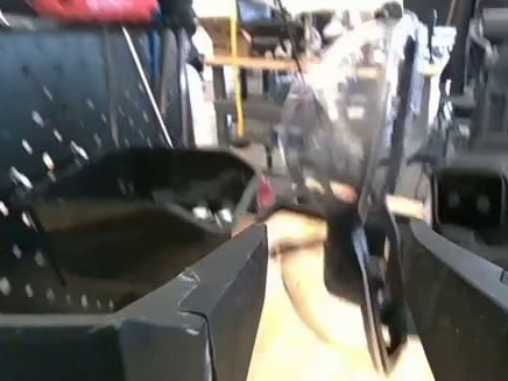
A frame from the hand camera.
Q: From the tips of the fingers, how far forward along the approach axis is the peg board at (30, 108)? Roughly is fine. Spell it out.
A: One hundred ten millimetres
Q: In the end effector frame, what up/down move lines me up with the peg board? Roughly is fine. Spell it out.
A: Up nineteen millimetres
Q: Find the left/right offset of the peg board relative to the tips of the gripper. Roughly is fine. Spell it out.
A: Left one hundred sixty-two millimetres
